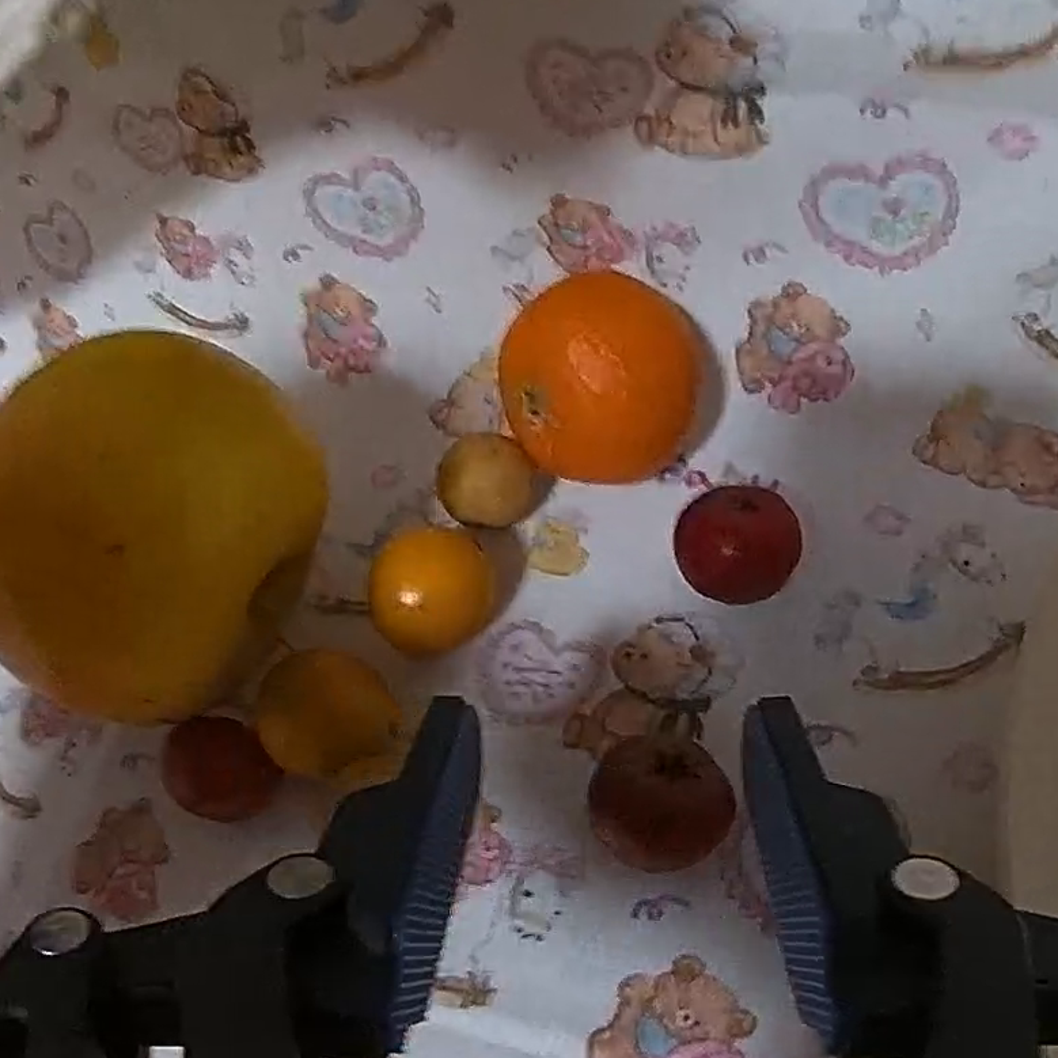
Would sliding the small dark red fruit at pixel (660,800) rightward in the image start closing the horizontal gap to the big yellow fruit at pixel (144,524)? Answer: No
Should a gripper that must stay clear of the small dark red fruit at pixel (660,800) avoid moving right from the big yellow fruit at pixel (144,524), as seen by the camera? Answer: Yes
